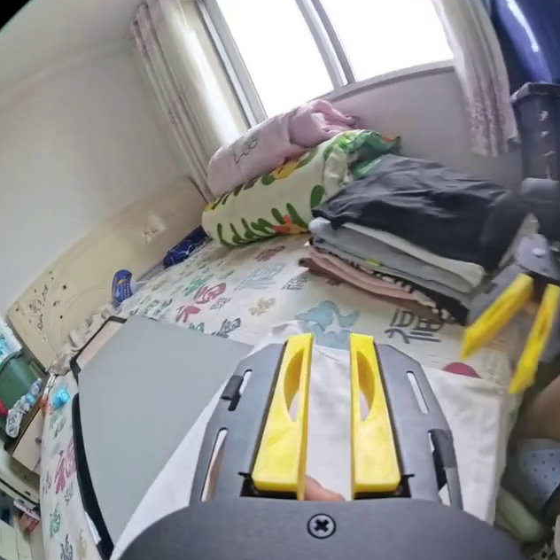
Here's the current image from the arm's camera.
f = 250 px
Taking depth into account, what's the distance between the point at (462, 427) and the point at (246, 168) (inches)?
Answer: Looks like 94.5 in.
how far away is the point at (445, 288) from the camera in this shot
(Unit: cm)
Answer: 66.1 cm from the camera.
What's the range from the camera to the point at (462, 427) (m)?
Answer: Approximately 0.350 m.
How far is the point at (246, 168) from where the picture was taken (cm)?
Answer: Approximately 223.3 cm.
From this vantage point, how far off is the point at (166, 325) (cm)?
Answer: 163.7 cm from the camera.
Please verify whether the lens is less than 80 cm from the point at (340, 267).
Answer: Nope
